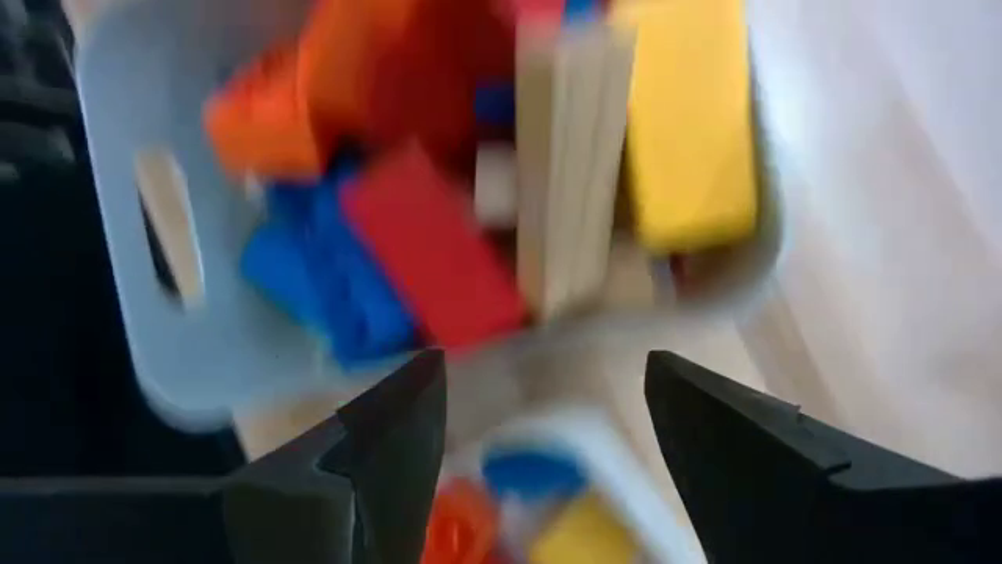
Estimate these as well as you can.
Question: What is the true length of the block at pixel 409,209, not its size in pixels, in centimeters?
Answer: 6.0

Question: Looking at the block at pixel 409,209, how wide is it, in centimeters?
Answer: 2.9

